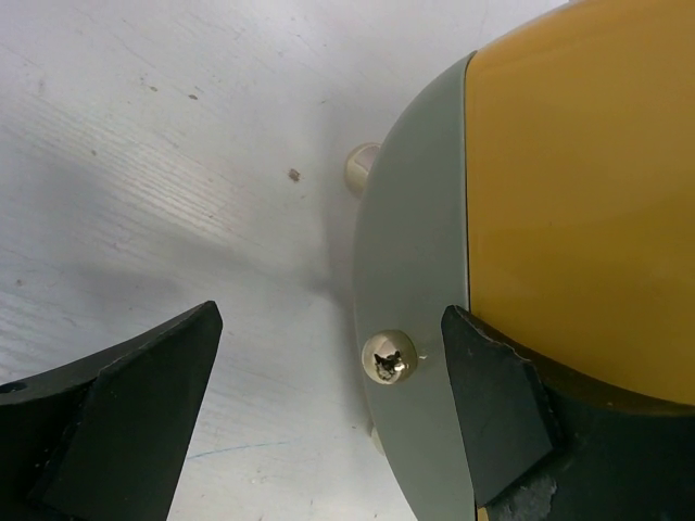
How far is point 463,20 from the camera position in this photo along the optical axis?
0.247 metres

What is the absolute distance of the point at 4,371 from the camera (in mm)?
156

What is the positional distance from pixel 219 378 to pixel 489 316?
0.132 m

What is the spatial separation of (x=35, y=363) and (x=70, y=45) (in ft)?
0.389

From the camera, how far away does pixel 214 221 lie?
0.189 metres

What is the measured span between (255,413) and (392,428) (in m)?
0.069

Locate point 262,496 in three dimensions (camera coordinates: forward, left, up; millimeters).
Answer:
(225, 46, -122)

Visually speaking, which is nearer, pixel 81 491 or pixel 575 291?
pixel 81 491

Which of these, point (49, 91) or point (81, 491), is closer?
point (81, 491)

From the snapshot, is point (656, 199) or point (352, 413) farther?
point (352, 413)

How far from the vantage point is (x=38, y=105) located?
0.149 metres

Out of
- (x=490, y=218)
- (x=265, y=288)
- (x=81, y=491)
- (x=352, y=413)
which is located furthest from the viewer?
(x=352, y=413)

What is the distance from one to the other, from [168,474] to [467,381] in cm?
8.5

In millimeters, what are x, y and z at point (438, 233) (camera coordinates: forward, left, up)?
(142, -30, 11)

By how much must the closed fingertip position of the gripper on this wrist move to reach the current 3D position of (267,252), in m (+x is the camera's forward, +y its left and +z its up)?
(0.055, 0.032, 0.024)

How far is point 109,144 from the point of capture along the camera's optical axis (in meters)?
0.163

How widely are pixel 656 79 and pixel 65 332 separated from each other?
20.1cm

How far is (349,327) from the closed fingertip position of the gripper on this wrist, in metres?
0.090

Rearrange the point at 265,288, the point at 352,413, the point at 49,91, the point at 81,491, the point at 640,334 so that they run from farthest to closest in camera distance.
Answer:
the point at 352,413, the point at 265,288, the point at 49,91, the point at 640,334, the point at 81,491

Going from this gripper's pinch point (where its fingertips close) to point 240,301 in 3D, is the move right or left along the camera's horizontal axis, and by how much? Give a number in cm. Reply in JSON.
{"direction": "left", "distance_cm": 4.4}

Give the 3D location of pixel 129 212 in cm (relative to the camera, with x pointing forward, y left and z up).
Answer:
(17.0, 8.8, 2.2)

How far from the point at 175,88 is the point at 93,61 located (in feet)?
0.095

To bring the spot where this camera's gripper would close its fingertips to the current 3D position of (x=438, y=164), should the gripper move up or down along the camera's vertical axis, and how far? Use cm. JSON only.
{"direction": "up", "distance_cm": 4.9}

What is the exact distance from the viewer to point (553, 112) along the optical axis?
104mm

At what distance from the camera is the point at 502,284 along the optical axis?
124mm

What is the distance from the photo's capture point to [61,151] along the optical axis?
0.155 m

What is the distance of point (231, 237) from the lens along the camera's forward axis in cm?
19.4
